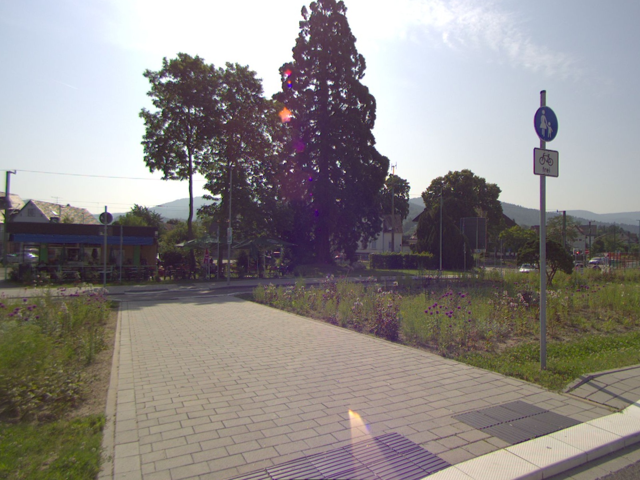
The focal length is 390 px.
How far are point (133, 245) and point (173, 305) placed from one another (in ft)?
65.2

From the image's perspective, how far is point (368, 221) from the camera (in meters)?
44.2

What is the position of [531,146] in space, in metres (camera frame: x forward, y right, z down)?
(4.72, 2.53, -1.08)

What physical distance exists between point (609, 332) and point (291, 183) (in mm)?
34604

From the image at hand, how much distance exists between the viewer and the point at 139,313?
32.7ft

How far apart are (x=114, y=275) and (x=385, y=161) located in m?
26.9

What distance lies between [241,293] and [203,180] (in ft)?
51.4

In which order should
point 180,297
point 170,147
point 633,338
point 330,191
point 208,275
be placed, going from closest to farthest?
point 633,338 < point 180,297 < point 208,275 < point 170,147 < point 330,191

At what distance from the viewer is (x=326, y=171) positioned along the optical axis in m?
41.3

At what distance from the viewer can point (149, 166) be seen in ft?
97.4

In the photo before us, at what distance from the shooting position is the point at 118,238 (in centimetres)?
2651

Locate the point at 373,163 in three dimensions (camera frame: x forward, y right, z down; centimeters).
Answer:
(4137, 557, -772)

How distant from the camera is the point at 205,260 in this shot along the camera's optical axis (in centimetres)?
2799

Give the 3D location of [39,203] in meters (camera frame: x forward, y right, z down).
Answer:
(77.51, -54.94, -6.92)

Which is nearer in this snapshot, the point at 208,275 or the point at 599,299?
the point at 599,299

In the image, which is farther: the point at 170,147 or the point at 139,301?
the point at 170,147

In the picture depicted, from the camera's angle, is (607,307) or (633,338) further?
(607,307)

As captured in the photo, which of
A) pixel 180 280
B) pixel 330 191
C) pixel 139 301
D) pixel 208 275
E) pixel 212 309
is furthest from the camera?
pixel 330 191

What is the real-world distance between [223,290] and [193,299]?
4255 mm

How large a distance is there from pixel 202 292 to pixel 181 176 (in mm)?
17900

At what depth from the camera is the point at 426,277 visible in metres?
17.0

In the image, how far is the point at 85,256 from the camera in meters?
28.2

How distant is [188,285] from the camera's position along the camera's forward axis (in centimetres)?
2016
